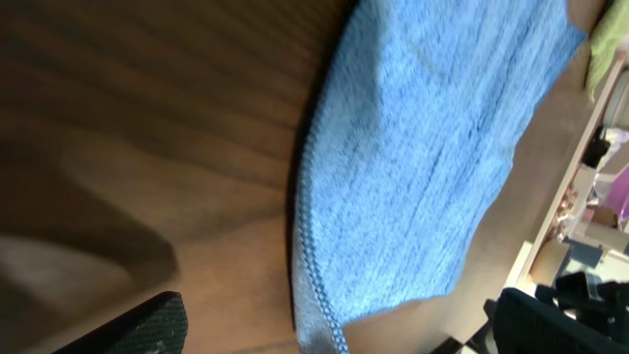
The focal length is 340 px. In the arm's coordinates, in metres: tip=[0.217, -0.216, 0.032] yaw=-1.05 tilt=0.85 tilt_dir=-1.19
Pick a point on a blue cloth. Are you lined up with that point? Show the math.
Blue cloth: at (447, 67)
Going straight down, the gripper lands at: (239, 237)
Offset right in the image ≈ 0.140 m
Offset up in the image ≈ 0.037 m
Image right, in the arm's axes = (cos(yaw), sin(yaw)) = (cos(-1.05), sin(-1.05)) = (0.498, -0.867)
Image up, in the arm's axes = (-sin(yaw), cos(yaw)) = (0.867, 0.498)
Move = offset right × image right + offset up × image up = 0.140 × (0.498, -0.867) + 0.037 × (0.867, 0.498) = (0.102, -0.103) m
New position = tip + move = (0.217, -0.216) + (0.102, -0.103) = (0.319, -0.319) m
Length of the move = √(0.102² + (-0.103)²) = 0.145 m
Lined up (within 0.02 m)? 0.145 ≥ 0.02, so no
